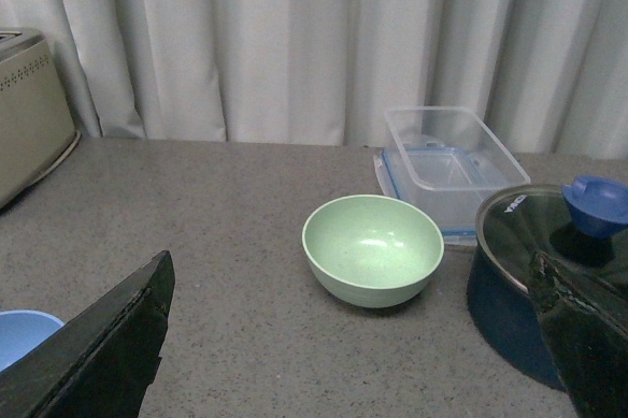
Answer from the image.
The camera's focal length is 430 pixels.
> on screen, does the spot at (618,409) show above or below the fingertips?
In the picture, the spot at (618,409) is below the fingertips.
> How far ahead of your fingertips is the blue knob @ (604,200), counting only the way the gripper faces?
Close to 201mm.
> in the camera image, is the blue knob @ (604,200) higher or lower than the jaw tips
In the camera image, the blue knob @ (604,200) appears higher than the jaw tips.
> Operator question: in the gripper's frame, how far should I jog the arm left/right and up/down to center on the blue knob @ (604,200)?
Shift 226mm to the right and 121mm down.
